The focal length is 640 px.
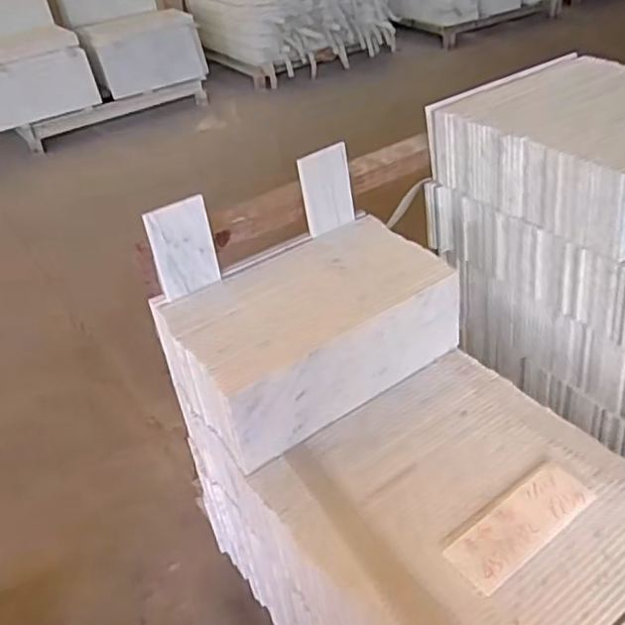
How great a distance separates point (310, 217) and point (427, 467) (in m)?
0.48

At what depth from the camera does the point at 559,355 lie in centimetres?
126.0

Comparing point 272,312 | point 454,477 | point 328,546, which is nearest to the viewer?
point 328,546

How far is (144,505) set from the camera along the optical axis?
202.6cm

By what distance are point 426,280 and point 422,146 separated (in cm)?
42.2

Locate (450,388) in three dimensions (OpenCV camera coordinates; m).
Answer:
(0.235, 0.129, 1.086)

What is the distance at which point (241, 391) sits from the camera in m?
0.89

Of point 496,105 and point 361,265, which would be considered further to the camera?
point 496,105

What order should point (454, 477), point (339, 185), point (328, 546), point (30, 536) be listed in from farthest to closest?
point (30, 536) → point (339, 185) → point (454, 477) → point (328, 546)

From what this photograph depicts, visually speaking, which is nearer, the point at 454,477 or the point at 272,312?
the point at 454,477

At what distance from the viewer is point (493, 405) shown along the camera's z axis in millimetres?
1039

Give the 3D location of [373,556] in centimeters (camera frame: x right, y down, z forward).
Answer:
(8.0, 32.0, 84.1)

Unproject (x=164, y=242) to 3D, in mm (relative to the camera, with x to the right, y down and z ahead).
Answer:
(-233, -110, 1005)

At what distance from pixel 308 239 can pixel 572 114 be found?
1.836 feet

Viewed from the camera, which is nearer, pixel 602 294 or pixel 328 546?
pixel 328 546

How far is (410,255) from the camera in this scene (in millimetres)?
1083

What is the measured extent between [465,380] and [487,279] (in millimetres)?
317

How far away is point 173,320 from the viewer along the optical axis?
3.359ft

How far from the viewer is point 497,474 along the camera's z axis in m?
0.94

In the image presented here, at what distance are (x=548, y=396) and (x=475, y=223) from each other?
387 millimetres

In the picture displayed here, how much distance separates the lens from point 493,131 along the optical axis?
116.7cm

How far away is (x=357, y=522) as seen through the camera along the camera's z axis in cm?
89.7

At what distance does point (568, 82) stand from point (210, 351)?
0.92 meters
